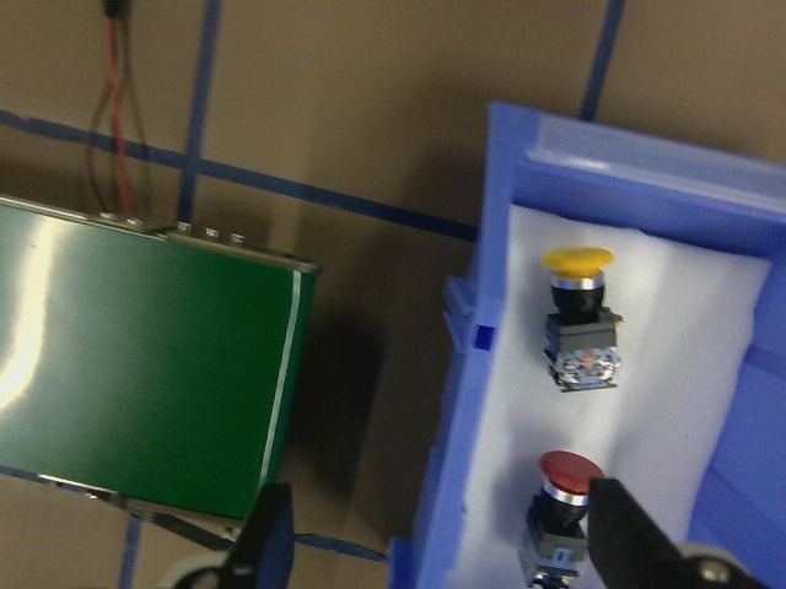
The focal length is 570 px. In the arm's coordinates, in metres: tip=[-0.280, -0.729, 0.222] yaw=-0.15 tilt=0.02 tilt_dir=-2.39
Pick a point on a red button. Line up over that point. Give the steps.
Red button: at (569, 471)
Where the gripper would land: (419, 346)
Error right in the image ≈ 0.088 m
Error up in the image ≈ -0.069 m
Image right, in the arm's axes = (cos(yaw), sin(yaw)) = (cos(-0.15), sin(-0.15)) = (0.989, -0.149)
Image up, in the arm's axes = (-sin(yaw), cos(yaw)) = (0.149, 0.989)
Move = error right × image right + error up × image up = 0.088 × (0.989, -0.149) + (-0.069) × (0.149, 0.989) = (0.077, -0.081) m
New position = tip + move = (-0.280, -0.729) + (0.077, -0.081) = (-0.203, -0.810) m
Length of the move = √(0.077² + (-0.081)²) = 0.112 m
Lined up before moving (within 0.02 m)? 0.112 ≥ 0.02, so no
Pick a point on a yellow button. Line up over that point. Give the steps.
Yellow button: at (571, 263)
Where the gripper would land: (419, 346)
Error right in the image ≈ 0.088 m
Error up in the image ≈ 0.056 m
Image right, in the arm's axes = (cos(yaw), sin(yaw)) = (cos(-0.15), sin(-0.15)) = (0.989, -0.149)
Image up, in the arm's axes = (-sin(yaw), cos(yaw)) = (0.149, 0.989)
Move = error right × image right + error up × image up = 0.088 × (0.989, -0.149) + 0.056 × (0.149, 0.989) = (0.095, 0.042) m
New position = tip + move = (-0.280, -0.729) + (0.095, 0.042) = (-0.185, -0.687) m
Length of the move = √(0.095² + 0.042²) = 0.104 m
Lined up before moving (within 0.02 m)? 0.104 ≥ 0.02, so no
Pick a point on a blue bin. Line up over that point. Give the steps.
Blue bin: at (569, 168)
Where the gripper would land: (419, 346)
Error right in the image ≈ 0.081 m
Error up in the image ≈ 0.108 m
Image right, in the arm's axes = (cos(yaw), sin(yaw)) = (cos(-0.15), sin(-0.15)) = (0.989, -0.149)
Image up, in the arm's axes = (-sin(yaw), cos(yaw)) = (0.149, 0.989)
Move = error right × image right + error up × image up = 0.081 × (0.989, -0.149) + 0.108 × (0.149, 0.989) = (0.096, 0.095) m
New position = tip + move = (-0.280, -0.729) + (0.096, 0.095) = (-0.184, -0.634) m
Length of the move = √(0.096² + 0.095²) = 0.135 m
Lined up before moving (within 0.02 m)? 0.135 ≥ 0.02, so no
